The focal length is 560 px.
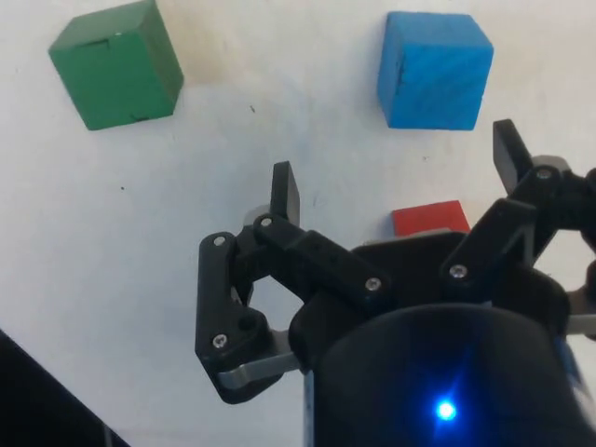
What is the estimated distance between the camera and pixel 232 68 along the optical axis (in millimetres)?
349

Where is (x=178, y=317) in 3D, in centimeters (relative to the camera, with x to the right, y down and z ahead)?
(-10.5, 7.2, 48.9)

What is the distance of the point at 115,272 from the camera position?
455 mm

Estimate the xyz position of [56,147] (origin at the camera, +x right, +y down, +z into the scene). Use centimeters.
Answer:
(-16.3, -5.8, 38.3)

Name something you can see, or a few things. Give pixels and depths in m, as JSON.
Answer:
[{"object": "red block", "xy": [430, 218], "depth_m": 0.407}, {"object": "green block", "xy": [115, 64], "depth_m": 0.296}, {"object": "blue block", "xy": [434, 70], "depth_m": 0.299}]

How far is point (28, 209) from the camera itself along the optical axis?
0.415 m

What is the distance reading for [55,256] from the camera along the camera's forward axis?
0.444m

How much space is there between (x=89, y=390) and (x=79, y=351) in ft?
0.191

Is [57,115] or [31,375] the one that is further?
[31,375]

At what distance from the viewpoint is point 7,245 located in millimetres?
435

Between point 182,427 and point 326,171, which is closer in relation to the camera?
point 326,171

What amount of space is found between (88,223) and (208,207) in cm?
9.0

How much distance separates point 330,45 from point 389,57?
0.040m

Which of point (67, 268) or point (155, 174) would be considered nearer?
point (155, 174)

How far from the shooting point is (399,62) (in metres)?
0.300

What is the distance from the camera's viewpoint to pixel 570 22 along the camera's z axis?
33.7 cm

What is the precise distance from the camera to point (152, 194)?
1.336 ft

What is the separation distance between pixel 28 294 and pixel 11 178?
117 mm
